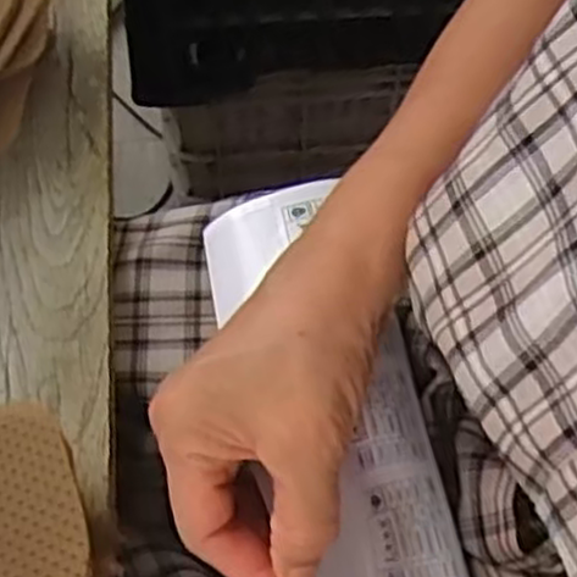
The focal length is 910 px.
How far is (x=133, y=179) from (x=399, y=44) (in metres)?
0.473

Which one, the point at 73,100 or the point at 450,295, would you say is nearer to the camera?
the point at 450,295

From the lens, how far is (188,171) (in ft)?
3.024

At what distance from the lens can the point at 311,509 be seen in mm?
289

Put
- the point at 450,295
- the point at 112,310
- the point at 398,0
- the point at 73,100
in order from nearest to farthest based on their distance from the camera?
1. the point at 450,295
2. the point at 112,310
3. the point at 73,100
4. the point at 398,0

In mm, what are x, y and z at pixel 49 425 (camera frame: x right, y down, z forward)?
(-91, 52, 337)

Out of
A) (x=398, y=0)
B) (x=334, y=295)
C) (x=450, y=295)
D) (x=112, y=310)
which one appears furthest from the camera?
(x=398, y=0)

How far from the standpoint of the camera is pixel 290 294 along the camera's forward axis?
30.2cm

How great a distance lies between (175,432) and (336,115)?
2.025 ft

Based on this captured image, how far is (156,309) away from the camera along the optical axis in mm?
432

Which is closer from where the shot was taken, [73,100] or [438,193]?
[438,193]

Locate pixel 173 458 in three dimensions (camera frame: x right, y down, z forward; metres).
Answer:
(-0.038, 0.056, 0.296)

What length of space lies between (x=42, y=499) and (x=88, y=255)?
14.0 cm

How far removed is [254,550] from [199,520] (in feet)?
0.071

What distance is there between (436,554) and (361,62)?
54.5cm

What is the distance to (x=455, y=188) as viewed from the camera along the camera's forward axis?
28.1 cm

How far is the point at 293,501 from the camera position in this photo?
288 millimetres

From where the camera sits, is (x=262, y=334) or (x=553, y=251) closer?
(x=553, y=251)

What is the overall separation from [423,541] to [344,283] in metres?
0.097

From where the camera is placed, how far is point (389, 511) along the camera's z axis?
33.2cm

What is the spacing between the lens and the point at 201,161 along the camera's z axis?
0.905 metres

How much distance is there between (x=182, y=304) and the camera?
43.3 cm

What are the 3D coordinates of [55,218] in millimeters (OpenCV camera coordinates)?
(-114, -34, 436)
